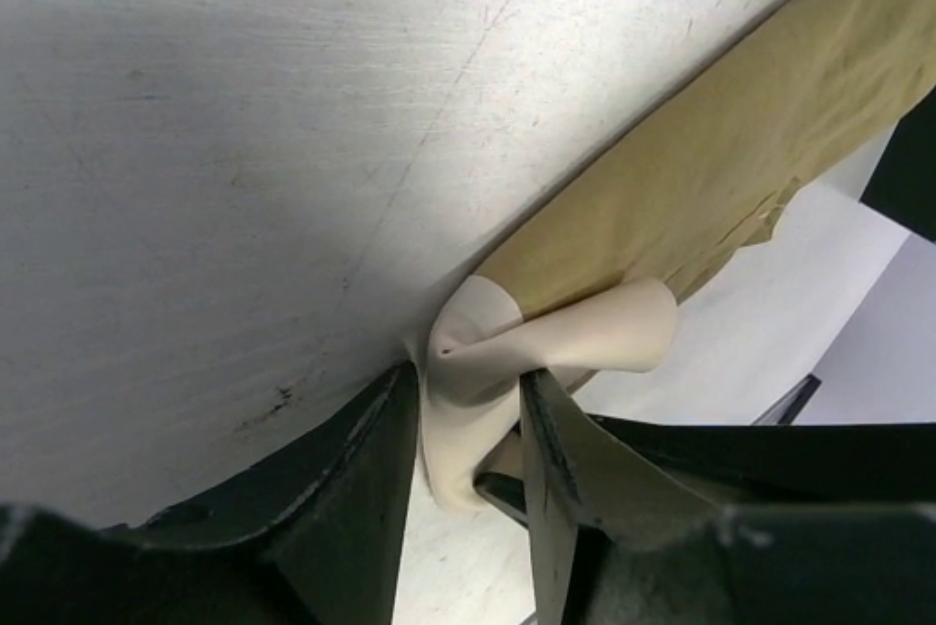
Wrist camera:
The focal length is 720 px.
Prompt: gripper to the tan underwear near 784,104: go left or go right? Reply in plain English.
Response: Should be right.

Prompt: What advance is still needed to bring the fingertips level with the tan underwear near 784,104? [cm] Reply in plain English.
Response: 6.9 centimeters or so.

